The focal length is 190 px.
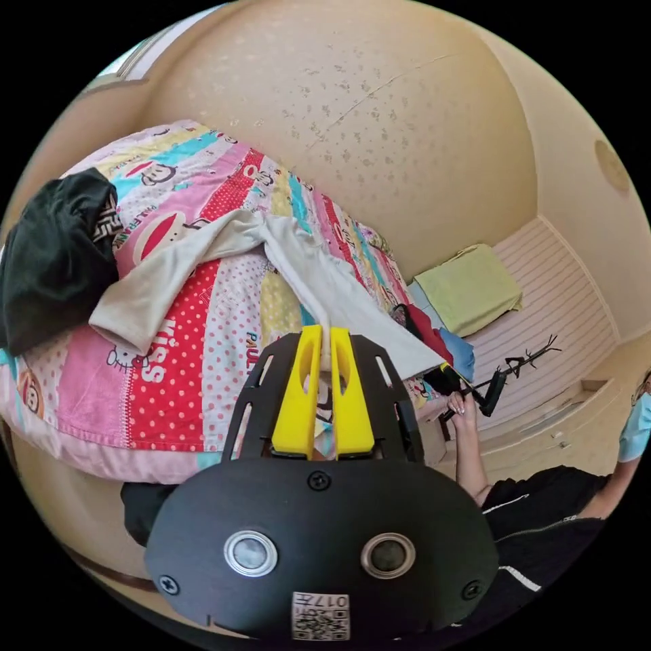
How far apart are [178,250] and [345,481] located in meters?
0.454

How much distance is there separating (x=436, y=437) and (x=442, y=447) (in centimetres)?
25.3

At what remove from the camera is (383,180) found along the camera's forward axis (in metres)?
1.289

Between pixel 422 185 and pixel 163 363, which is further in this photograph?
pixel 422 185

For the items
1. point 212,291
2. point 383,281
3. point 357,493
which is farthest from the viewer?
point 383,281

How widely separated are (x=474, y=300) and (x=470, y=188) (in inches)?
51.50

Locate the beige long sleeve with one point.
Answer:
[297, 256]

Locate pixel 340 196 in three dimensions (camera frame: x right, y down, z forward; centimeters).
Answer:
(10.8, -116.1, 139.3)

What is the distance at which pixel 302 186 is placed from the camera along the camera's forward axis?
112.9cm

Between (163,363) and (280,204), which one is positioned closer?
(163,363)

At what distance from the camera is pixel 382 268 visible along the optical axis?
1.412m

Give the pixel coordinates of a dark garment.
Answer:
(54, 264)

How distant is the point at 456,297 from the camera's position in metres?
2.094

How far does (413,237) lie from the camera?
6.157ft

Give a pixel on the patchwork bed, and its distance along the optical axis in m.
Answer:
[169, 380], 0.223 m

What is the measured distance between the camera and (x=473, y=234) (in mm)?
1871

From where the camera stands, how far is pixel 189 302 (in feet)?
0.999

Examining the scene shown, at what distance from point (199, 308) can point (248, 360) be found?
0.138 meters

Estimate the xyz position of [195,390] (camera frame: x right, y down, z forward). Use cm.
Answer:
(-20.1, 8.7, 24.4)

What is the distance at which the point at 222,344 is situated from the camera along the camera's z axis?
0.313 meters
